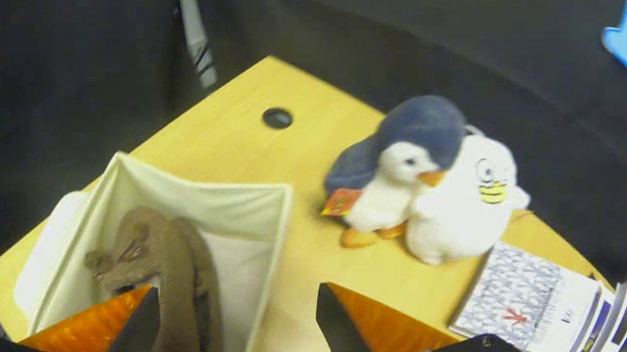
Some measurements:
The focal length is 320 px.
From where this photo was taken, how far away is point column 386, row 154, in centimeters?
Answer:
Estimated at 33.0cm.
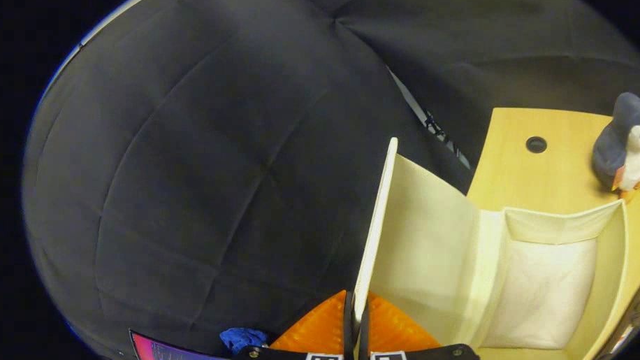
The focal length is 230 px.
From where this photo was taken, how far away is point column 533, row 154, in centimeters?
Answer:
Estimated at 36.3cm.
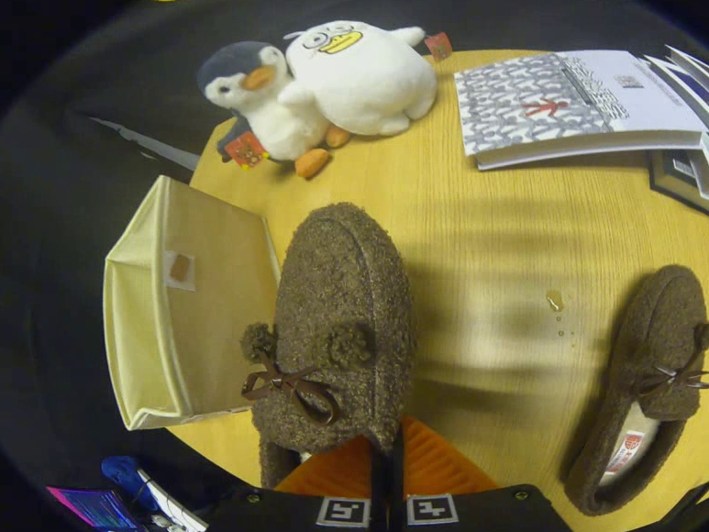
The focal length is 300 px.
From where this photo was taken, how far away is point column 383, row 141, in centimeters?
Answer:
Estimated at 34.5cm.
